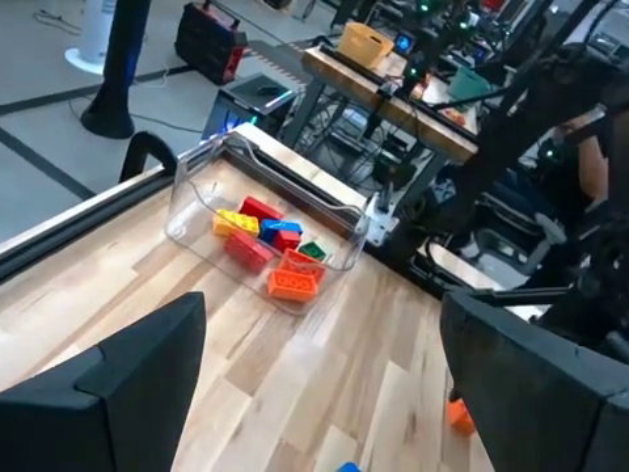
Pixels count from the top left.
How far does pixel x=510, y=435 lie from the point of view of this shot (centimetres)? 8.1cm
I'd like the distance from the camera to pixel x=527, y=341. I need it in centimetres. 7.9cm
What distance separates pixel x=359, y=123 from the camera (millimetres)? 3028mm
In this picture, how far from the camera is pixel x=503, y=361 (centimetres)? 8.2cm
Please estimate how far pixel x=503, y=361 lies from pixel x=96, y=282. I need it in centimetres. 46.1cm
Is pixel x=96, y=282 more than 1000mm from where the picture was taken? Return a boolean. false
